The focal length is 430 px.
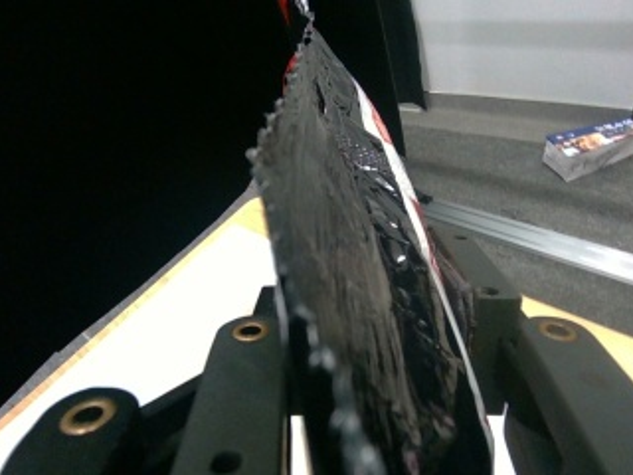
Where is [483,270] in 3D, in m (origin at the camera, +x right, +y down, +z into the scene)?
(0.032, 0.006, 0.080)

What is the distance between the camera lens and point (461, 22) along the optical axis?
148.2 cm

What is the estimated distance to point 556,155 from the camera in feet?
4.129

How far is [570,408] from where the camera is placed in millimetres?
54

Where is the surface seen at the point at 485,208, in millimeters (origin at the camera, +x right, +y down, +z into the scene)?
(513, -87, 1275)

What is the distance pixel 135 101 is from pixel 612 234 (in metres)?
1.146

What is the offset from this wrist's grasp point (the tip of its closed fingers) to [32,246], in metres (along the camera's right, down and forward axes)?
(-0.420, 0.006, 0.523)

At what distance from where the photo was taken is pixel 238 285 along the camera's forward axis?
17.79 inches

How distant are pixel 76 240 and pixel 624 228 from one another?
1242 mm

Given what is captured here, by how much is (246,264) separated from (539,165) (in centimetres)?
119.8

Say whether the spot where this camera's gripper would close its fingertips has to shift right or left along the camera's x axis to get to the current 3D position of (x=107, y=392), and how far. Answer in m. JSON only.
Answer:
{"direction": "left", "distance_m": 0.045}

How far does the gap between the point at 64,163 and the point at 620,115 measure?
59.70 inches

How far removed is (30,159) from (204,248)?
12.23 inches

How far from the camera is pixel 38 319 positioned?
0.660 meters

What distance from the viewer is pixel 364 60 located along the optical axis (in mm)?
1061

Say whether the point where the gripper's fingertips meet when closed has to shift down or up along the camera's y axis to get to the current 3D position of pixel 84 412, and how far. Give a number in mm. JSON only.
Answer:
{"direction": "down", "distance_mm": 18}

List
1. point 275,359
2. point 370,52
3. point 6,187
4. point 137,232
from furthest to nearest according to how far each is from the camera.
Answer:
point 370,52 → point 137,232 → point 6,187 → point 275,359

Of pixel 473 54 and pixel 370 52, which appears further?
pixel 473 54

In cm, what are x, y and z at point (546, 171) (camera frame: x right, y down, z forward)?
(72.3, -20.8, 130.4)

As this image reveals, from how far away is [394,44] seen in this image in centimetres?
169.0

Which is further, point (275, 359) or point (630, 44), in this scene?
point (630, 44)

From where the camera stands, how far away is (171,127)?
755 mm

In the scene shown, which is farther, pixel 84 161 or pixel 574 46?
pixel 574 46

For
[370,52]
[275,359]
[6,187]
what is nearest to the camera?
[275,359]

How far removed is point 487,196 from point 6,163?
3.887ft

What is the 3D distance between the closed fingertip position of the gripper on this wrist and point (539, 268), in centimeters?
112.3

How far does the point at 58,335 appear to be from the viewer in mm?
685
